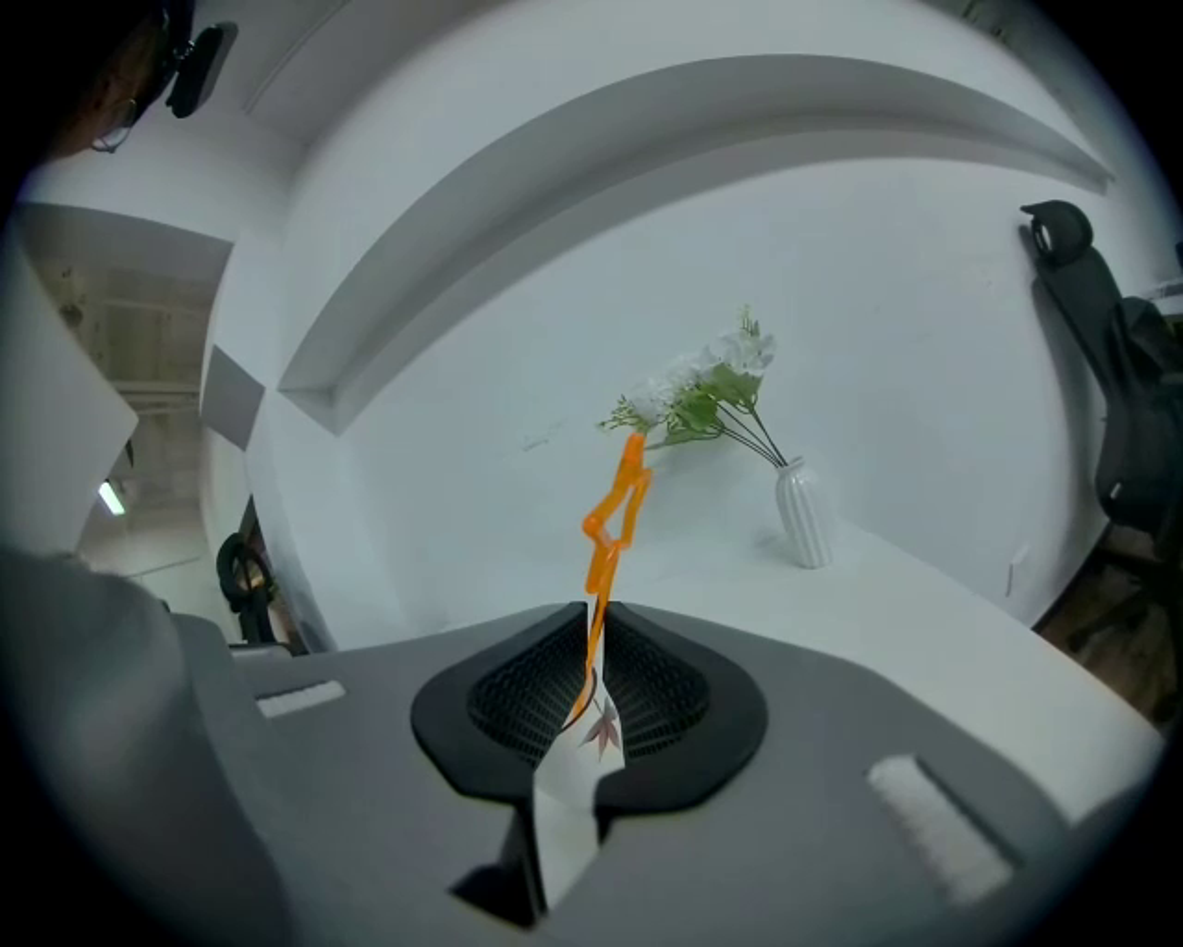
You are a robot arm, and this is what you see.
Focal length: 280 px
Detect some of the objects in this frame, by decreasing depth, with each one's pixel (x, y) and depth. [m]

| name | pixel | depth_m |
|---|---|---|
| white artificial flower | [651, 400] | 0.272 |
| white artificial flower | [684, 372] | 0.269 |
| white ribbed vase | [806, 511] | 0.260 |
| white artificial flower | [742, 352] | 0.224 |

